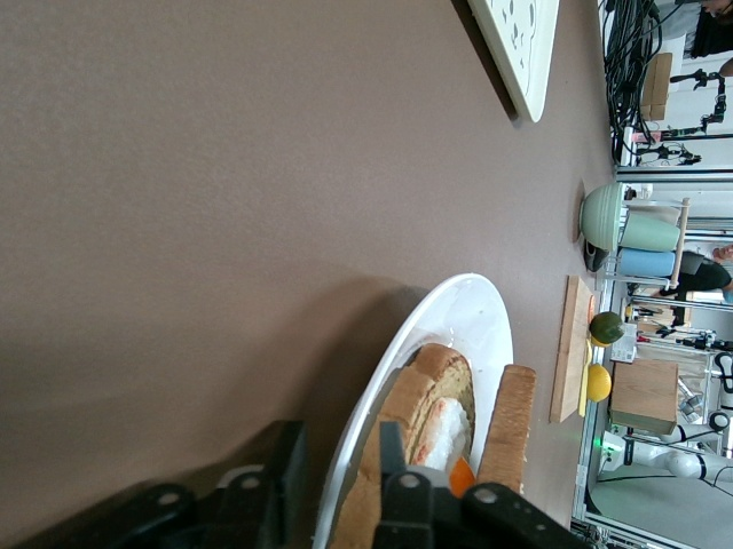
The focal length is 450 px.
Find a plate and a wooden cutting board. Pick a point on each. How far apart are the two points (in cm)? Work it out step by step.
Plate: pixel (462, 315), depth ≈ 24.0 cm
Wooden cutting board: pixel (578, 296), depth ≈ 74.5 cm
Difference in the image plane ≈ 30.2 cm
Depth difference = 74.5 - 24.0 = 50.5 cm
Straight-line distance = sqrt(difference in the image plane^2 + depth difference^2) = sqrt(30.2^2 + 50.5^2) = 58.8 cm
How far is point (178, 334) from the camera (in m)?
0.12
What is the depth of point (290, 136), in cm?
14.7
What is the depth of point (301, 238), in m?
0.16
